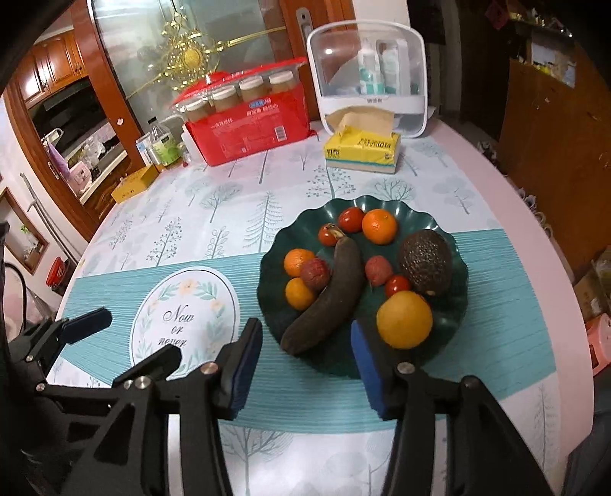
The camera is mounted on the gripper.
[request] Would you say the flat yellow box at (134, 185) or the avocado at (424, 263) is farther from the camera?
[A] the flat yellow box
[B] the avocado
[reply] [A]
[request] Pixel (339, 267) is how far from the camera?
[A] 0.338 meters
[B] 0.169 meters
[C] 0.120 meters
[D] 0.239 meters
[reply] [D]
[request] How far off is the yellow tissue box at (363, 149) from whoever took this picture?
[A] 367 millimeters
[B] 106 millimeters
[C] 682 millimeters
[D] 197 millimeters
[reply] [A]
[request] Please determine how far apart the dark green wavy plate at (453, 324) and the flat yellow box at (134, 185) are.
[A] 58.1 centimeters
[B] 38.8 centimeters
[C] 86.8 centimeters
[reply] [C]
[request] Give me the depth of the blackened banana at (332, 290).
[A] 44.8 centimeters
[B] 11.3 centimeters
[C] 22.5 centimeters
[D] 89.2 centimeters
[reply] [C]
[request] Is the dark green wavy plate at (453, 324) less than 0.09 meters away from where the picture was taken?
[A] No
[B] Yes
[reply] [A]
